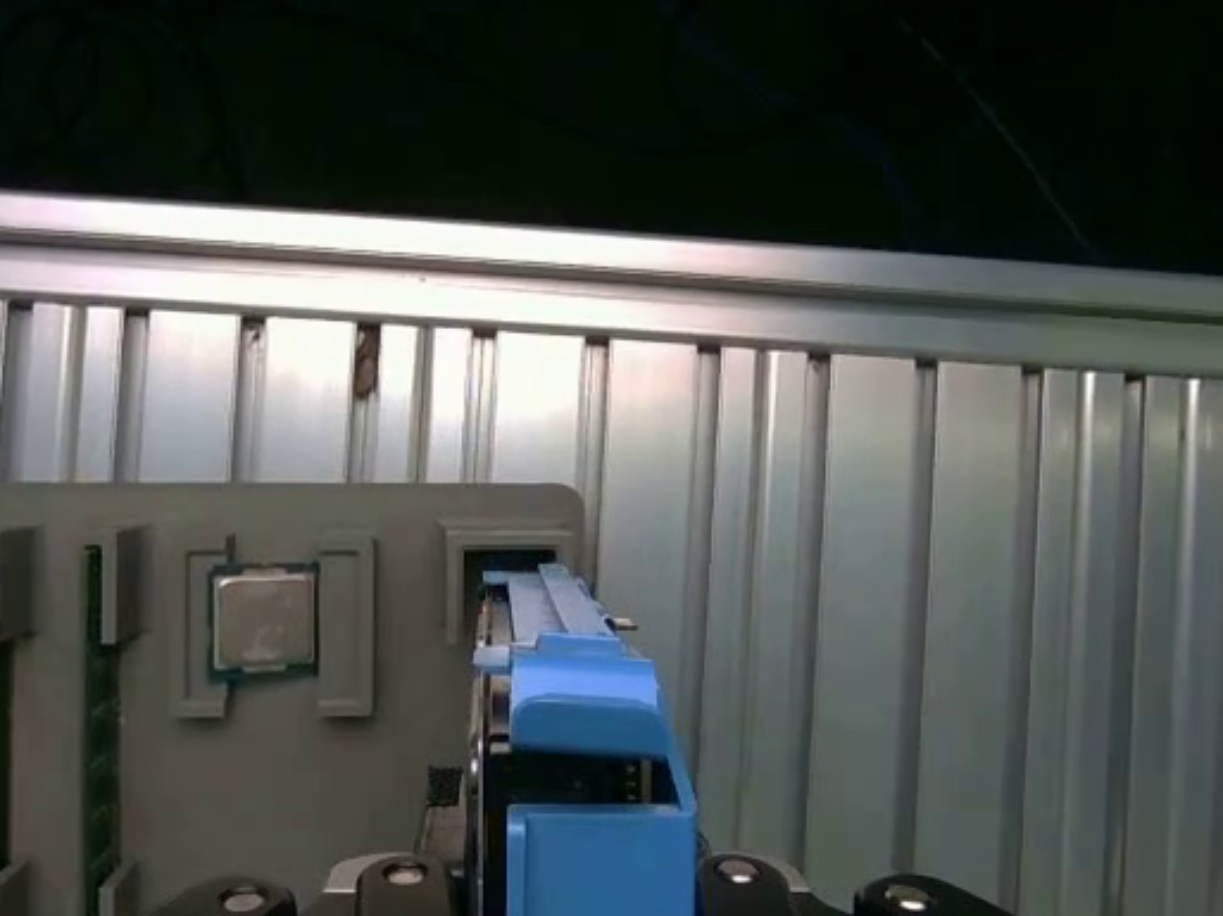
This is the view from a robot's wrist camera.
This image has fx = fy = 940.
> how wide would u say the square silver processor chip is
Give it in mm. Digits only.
32
